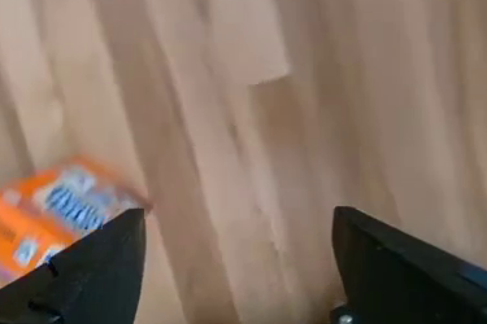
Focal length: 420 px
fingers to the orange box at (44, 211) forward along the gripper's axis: 0.12 meters
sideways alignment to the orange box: left 0.10 meters
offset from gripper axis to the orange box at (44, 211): left 0.10 meters, down 0.06 meters
